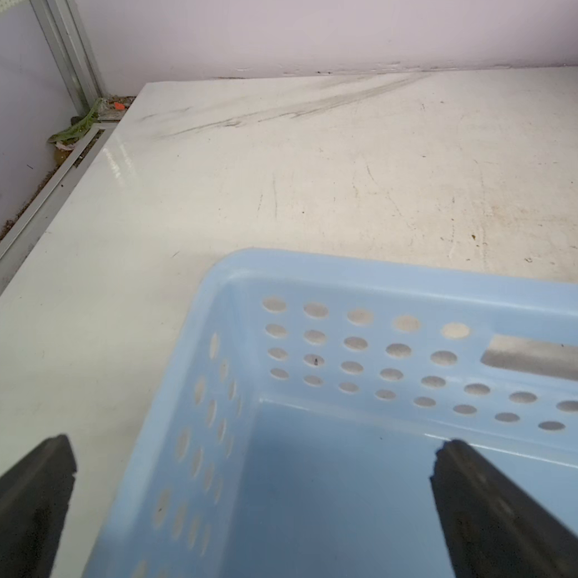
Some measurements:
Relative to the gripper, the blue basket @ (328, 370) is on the right.
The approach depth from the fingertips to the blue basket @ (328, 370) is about 6.0 cm.
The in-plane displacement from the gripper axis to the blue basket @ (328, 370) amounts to 3.0 cm right and 3.0 cm down.
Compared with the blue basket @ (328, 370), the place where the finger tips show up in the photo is lower.
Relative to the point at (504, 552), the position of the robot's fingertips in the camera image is higher.
